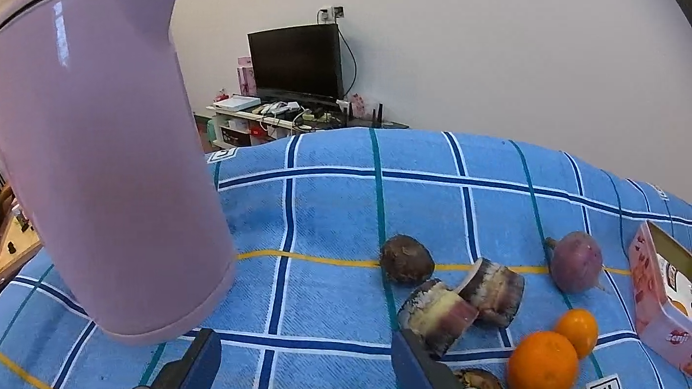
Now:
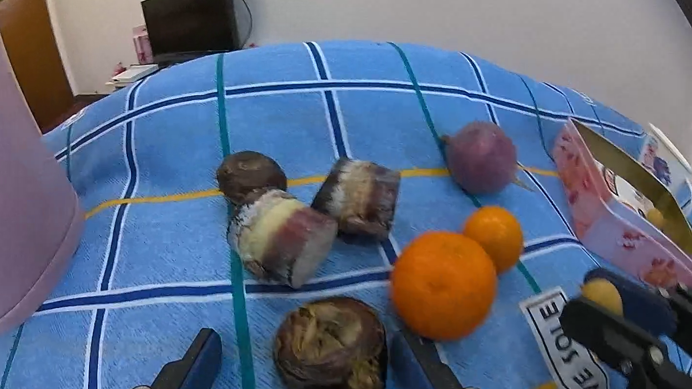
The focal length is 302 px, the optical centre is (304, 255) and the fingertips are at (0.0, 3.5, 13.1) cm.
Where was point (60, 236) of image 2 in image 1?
[222, 273]
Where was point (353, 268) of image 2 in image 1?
[479, 347]
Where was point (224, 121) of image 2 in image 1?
[381, 200]
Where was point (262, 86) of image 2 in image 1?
[413, 174]
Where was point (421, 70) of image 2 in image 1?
[535, 172]
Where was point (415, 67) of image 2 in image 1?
[531, 170]
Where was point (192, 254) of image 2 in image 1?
[358, 317]
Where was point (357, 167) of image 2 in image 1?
[497, 270]
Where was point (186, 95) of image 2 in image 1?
[346, 167]
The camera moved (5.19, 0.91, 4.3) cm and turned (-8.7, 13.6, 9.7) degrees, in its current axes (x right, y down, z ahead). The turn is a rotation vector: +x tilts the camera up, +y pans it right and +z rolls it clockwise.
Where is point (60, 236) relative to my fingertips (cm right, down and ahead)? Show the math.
Same point in image 1: (222, 273)
Lens distortion: too large to triangulate
Estimated depth ≈ 14.8 cm
Right of the camera ≈ -15.8 cm
Down from the camera ≈ -1.2 cm
From the fingertips = (right, down, depth) - fingertips = (-15.8, -1.2, 14.8) - (0.0, 3.5, 13.1) = (-15.8, -4.7, 1.7) cm
Would closing now pinch that exact spot? no
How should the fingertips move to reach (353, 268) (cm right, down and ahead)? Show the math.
Same point in image 1: (479, 347)
Lens distortion: too large to triangulate
Estimated depth ≈ 14.7 cm
Right of the camera = (x - centre x) · depth / focal length = (353 - 304) · 14.7 / 302 = 2.4 cm
Down from the camera = (y - centre y) · depth / focal length = (268 - 255) · 14.7 / 302 = 0.6 cm
From the fingertips = (right, down, depth) - fingertips = (2.4, 0.6, 14.7) - (0.0, 3.5, 13.1) = (2.4, -2.9, 1.6) cm
Would closing now pinch that exact spot? no
